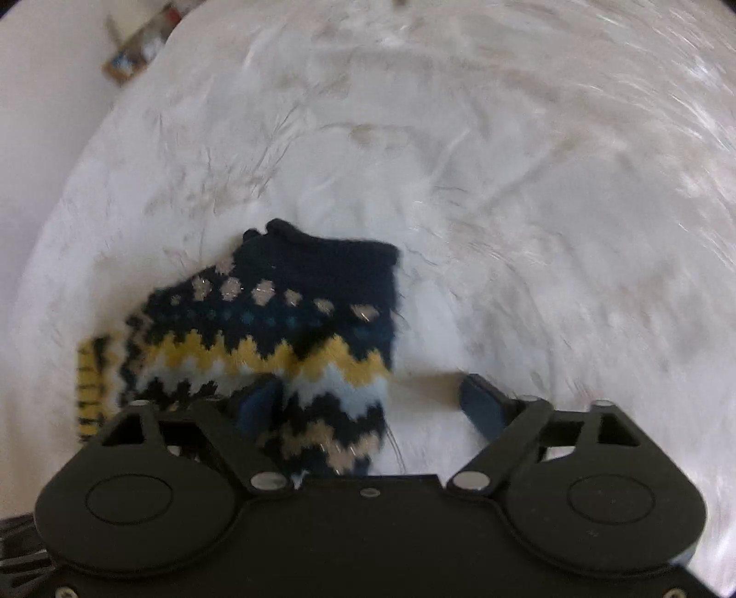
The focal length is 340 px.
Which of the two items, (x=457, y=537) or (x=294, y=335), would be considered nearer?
(x=457, y=537)

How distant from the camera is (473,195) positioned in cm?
15.7

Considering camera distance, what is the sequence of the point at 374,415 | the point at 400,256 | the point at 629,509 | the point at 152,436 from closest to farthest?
the point at 629,509
the point at 152,436
the point at 374,415
the point at 400,256

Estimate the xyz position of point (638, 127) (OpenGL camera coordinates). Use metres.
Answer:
(0.153, 0.105, -0.134)

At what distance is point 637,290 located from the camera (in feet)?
0.379

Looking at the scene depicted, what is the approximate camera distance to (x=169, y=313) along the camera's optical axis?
0.151 meters

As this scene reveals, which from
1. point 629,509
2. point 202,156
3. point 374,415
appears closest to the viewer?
point 629,509

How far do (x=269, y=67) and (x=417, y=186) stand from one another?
0.874 ft

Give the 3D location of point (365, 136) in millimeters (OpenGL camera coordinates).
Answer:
(-7, 107, -195)

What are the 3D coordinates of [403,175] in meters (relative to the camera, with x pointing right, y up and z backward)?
(0.015, 0.071, -0.174)

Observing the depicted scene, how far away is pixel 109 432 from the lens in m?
0.064

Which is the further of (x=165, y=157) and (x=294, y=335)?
(x=165, y=157)

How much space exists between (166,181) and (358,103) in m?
0.191

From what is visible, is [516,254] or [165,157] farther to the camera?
[165,157]

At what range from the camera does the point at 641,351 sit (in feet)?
0.355

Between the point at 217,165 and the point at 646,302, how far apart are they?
29.7 centimetres

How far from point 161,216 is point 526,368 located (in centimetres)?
28.3

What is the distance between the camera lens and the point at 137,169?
0.976ft

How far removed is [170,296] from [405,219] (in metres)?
0.128

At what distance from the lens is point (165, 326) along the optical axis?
149mm

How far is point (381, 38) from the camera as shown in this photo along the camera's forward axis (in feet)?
0.806

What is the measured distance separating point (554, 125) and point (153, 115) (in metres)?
0.499

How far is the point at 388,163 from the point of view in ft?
0.592
